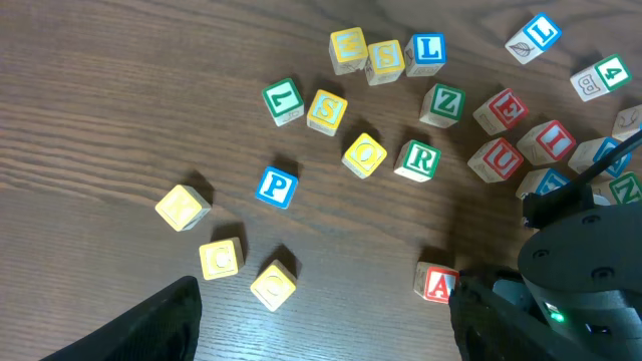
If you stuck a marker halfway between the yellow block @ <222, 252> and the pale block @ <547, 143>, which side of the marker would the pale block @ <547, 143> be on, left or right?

right

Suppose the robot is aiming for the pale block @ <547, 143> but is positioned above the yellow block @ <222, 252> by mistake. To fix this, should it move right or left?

right

